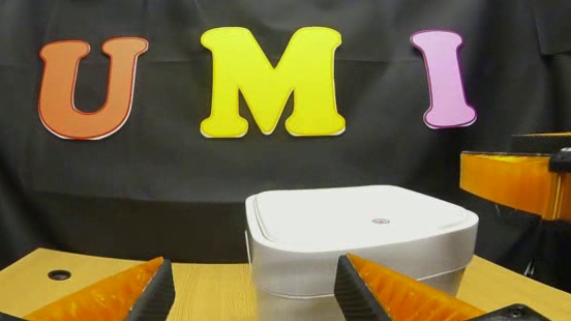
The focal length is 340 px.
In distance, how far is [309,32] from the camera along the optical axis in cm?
73.9

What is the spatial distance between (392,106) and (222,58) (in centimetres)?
42.5

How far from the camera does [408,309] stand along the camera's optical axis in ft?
0.354

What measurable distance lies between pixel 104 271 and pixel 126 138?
0.349 meters

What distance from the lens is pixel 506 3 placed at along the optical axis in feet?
2.368

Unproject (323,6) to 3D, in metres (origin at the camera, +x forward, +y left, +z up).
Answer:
(0.750, -0.103, 0.437)

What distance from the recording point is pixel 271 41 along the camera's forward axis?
73.7cm

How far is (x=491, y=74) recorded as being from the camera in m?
0.778

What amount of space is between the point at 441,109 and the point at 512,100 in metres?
0.231

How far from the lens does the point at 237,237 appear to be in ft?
2.405

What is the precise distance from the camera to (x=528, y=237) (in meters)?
0.832

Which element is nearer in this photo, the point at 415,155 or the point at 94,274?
the point at 94,274

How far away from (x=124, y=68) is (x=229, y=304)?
62.8cm

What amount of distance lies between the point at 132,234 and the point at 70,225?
0.555 feet

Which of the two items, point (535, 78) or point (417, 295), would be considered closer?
point (417, 295)

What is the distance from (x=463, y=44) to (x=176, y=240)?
3.116ft

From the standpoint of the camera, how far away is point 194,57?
712 millimetres

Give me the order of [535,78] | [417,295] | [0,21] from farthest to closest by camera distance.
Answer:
[535,78]
[0,21]
[417,295]

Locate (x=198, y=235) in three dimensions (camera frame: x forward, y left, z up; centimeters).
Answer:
(72.3, 19.6, -19.9)

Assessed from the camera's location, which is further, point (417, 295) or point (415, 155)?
point (415, 155)

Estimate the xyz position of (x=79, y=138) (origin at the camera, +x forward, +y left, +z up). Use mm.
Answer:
(673, 487, 49)

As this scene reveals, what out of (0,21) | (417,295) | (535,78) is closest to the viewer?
(417,295)

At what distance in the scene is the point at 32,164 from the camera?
645mm
